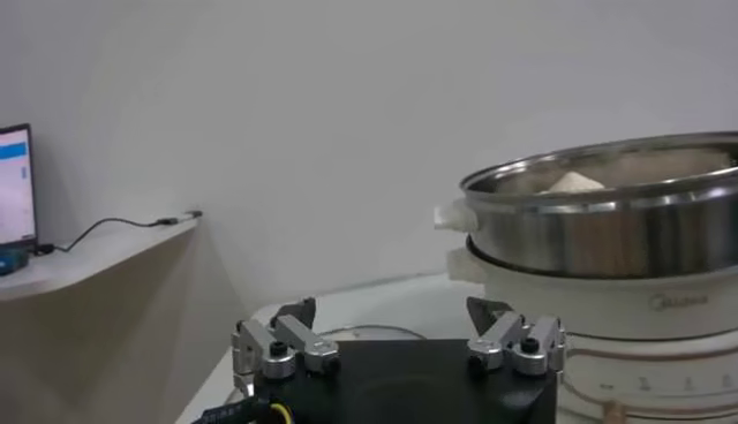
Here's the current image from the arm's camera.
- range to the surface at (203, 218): 77.3 cm
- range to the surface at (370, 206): 75.3 cm
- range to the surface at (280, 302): 80.9 cm
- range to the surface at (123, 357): 85.6 cm
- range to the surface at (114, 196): 77.1 cm
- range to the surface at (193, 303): 81.7 cm
